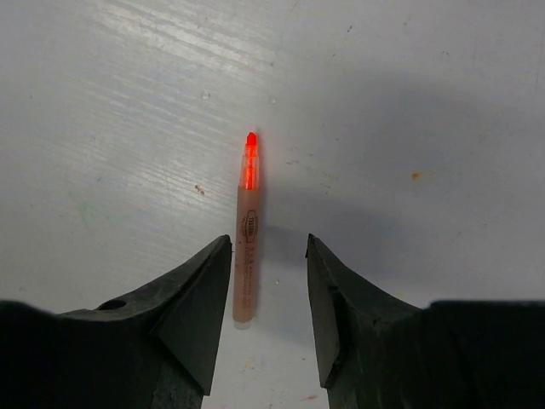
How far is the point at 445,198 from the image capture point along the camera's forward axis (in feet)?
0.54

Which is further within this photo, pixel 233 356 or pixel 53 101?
pixel 233 356

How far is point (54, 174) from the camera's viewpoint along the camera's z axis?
168mm

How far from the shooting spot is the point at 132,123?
0.522ft

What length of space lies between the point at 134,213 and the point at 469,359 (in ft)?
0.56

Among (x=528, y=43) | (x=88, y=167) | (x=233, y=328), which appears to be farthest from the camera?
(x=233, y=328)

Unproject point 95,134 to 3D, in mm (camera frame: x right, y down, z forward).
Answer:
(-89, -33, 161)

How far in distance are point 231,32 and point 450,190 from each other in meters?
0.13

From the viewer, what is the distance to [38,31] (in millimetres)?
148

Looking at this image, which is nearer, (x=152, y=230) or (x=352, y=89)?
(x=352, y=89)

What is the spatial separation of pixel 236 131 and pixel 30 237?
0.13 meters

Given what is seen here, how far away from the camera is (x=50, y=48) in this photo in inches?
5.90

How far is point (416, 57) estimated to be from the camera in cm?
14.6

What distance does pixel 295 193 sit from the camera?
0.17 meters

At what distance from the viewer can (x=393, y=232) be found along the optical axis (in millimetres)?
172

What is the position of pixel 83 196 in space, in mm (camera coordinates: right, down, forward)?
(-101, -3, 172)

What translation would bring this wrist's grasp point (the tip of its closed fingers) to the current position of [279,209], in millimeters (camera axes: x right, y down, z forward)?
(6, -15, 21)

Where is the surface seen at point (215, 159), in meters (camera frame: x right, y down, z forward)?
(-0.031, -0.021, 0.163)

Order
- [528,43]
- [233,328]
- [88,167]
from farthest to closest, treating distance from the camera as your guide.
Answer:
[233,328]
[88,167]
[528,43]

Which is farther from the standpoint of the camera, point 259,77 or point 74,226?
point 74,226

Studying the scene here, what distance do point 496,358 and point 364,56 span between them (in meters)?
0.14

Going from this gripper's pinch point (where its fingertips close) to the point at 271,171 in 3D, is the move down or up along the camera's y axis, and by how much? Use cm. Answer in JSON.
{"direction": "up", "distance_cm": 3.4}

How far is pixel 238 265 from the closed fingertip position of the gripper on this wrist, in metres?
0.04

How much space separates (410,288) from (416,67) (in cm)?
11.3

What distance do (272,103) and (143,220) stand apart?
9.0 cm

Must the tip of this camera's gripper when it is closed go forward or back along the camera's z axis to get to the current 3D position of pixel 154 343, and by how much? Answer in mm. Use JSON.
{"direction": "back", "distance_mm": 86}

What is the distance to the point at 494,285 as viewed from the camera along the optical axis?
180 mm
